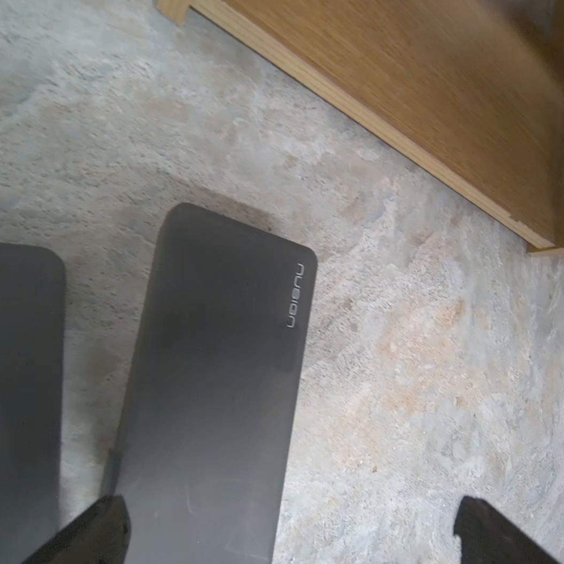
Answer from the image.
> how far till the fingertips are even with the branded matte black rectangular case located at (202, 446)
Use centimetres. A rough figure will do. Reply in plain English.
About 4 cm.
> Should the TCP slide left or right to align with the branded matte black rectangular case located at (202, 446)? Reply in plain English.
Easy: left.
